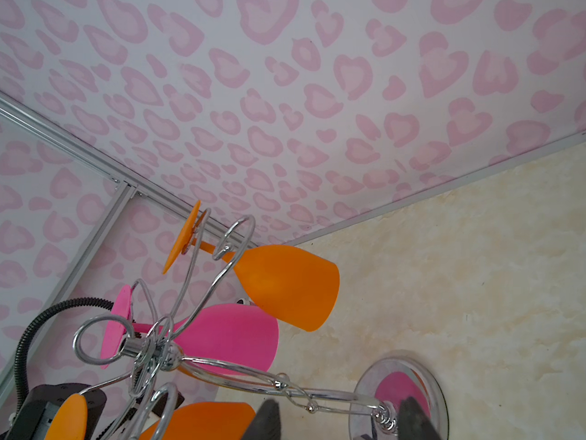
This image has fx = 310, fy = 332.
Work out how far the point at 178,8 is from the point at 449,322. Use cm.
55 centimeters
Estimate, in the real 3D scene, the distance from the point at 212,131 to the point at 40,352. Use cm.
56 centimeters
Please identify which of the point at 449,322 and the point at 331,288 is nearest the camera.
The point at 331,288
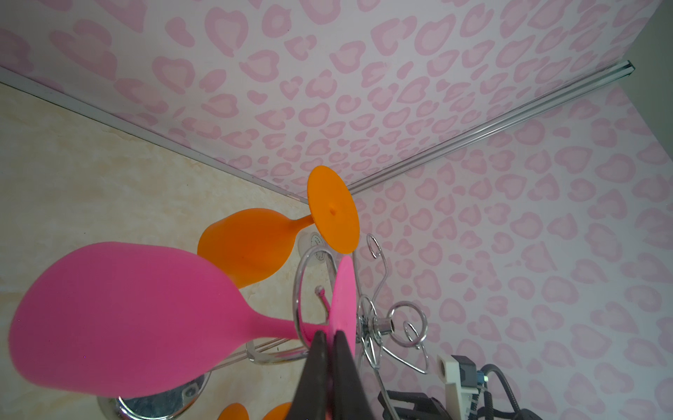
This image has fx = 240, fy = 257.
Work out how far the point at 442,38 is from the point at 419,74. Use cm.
7 centimeters
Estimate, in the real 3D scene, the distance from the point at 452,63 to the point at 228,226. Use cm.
54 centimeters
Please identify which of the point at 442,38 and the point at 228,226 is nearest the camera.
The point at 228,226
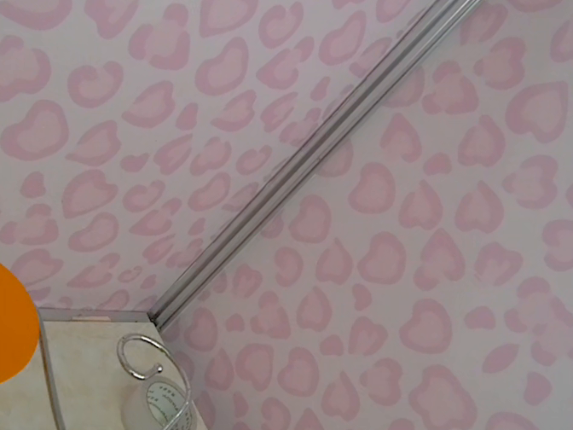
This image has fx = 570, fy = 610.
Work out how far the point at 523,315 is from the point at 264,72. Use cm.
43 centimeters
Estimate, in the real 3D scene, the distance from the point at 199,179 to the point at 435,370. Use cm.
41 centimeters
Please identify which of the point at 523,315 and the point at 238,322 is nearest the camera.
The point at 523,315
